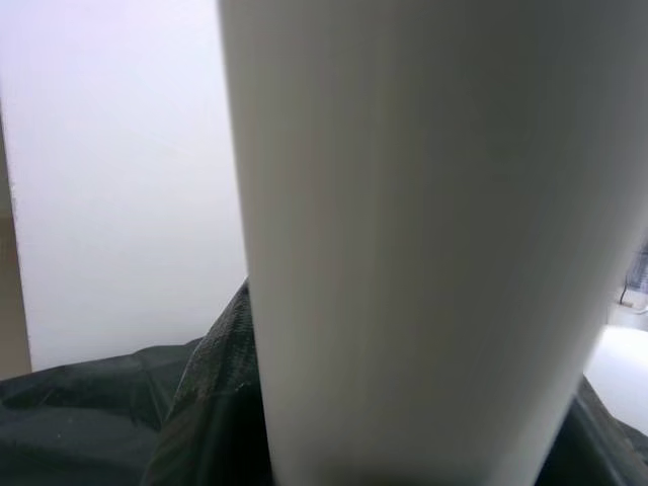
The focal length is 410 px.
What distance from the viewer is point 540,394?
61mm

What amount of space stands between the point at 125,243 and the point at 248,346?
1.655ft

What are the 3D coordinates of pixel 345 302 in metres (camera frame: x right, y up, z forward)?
(0.002, -0.008, 0.052)

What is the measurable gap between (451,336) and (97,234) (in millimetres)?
528

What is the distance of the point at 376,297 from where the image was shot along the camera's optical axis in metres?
0.049

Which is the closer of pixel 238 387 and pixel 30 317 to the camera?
pixel 238 387

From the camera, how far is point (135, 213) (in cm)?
51.0

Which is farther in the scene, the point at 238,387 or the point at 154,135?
the point at 154,135

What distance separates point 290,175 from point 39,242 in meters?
0.517

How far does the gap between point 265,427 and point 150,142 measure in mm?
506

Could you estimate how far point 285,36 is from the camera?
45 mm

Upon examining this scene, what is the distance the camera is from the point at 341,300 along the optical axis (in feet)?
0.171

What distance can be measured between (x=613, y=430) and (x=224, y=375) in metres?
0.062

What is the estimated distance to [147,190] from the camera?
20.19 inches

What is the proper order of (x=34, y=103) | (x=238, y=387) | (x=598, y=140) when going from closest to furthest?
(x=598, y=140) → (x=238, y=387) → (x=34, y=103)

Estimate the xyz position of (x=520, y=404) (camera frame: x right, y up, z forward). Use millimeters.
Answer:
(28, -24, 60)

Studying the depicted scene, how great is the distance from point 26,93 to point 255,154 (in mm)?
493

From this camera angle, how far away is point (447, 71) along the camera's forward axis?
1.56 inches

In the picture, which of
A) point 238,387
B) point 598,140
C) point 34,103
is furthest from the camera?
point 34,103

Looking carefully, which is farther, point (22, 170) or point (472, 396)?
point (22, 170)

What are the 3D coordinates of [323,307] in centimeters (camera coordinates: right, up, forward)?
(-0.1, -0.9, 5.4)

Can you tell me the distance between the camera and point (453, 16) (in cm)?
4.2

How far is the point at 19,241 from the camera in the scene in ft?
1.455
